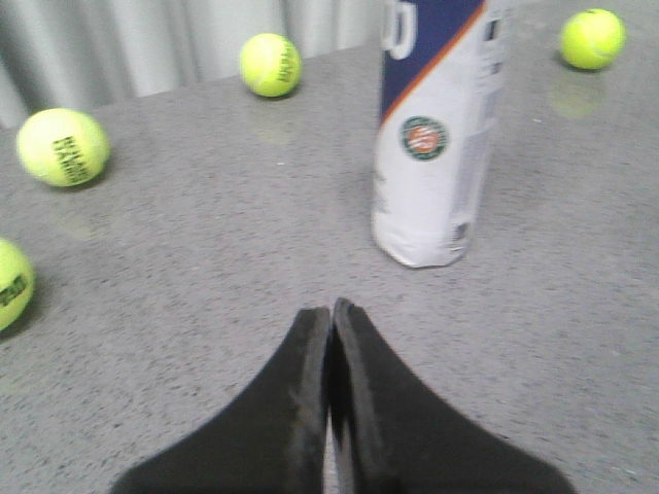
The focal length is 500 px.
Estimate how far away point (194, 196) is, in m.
0.446
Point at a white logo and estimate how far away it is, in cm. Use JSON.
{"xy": [399, 26], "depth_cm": 26.5}
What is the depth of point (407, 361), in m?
0.315
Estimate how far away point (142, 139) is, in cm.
51.7
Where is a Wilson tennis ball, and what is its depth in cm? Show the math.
Pixel: (63, 146)
Endpoints: (63, 108), (63, 185)
Apparent span = 185 - 108 = 77 px
Actual span: about 6.5 cm
Depth = focal length * actual span / apparent span = 500 * 6.5 / 77 = 42.2 cm
